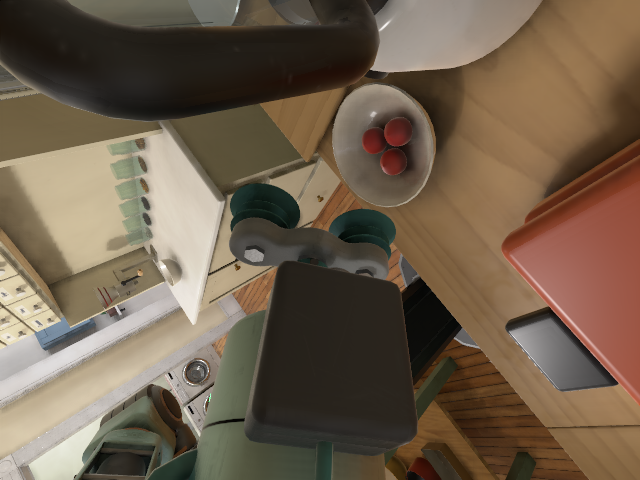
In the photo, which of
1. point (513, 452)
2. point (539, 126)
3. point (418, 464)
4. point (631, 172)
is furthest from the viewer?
point (418, 464)

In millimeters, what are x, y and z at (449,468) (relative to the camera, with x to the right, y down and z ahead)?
(675, 1191, 1671)

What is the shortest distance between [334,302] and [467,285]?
37.9 centimetres

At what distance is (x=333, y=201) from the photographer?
1.853 metres

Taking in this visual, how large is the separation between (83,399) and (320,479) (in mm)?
3767

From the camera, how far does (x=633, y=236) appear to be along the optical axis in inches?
7.44

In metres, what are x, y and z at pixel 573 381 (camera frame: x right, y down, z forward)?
(0.205, 0.114, 0.259)

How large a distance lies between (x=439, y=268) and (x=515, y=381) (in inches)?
6.72

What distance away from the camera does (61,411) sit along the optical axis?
2.766 meters

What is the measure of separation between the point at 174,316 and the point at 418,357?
3.151 m

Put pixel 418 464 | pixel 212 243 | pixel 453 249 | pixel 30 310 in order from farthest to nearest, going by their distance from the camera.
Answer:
pixel 418 464 → pixel 30 310 → pixel 212 243 → pixel 453 249

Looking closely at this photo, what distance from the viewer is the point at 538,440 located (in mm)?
1506

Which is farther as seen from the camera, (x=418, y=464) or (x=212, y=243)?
(x=418, y=464)

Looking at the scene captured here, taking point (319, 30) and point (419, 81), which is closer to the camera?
point (319, 30)

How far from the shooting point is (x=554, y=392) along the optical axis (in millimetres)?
377

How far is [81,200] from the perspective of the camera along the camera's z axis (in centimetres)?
134.6

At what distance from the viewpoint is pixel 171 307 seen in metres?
3.285

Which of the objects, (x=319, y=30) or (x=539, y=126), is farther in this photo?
(x=539, y=126)

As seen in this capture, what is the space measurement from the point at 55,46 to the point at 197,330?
12.499ft

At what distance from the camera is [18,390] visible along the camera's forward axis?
255.6cm

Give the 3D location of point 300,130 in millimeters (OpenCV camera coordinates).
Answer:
(-30, -168, 492)

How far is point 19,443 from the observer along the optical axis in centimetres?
258.0

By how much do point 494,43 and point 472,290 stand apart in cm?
26.7
